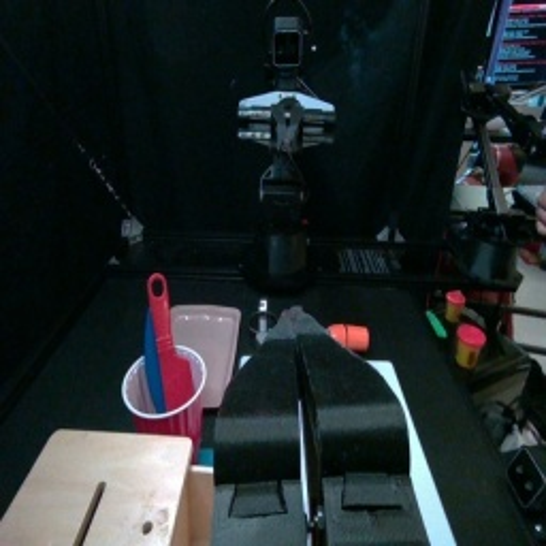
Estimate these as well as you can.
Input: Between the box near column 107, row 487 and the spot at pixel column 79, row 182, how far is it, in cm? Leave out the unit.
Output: 58.4
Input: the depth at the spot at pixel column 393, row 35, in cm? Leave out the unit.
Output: 77.4
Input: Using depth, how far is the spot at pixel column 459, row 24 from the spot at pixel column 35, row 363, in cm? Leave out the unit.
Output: 99.7
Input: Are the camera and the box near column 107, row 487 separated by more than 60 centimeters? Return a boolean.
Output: False
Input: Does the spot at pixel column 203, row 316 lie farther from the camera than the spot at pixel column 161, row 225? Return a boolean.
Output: False
